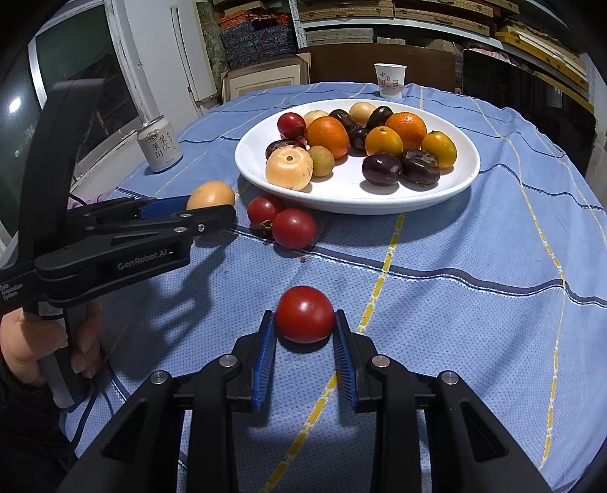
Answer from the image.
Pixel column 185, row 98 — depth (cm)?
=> 109.6 cm.
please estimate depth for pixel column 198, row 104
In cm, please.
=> 120.8 cm.
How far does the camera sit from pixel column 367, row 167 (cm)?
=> 17.7 cm.
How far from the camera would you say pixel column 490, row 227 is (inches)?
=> 5.9 in.
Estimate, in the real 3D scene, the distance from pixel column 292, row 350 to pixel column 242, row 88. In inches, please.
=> 64.8 in.
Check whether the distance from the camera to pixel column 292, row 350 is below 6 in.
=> Yes.
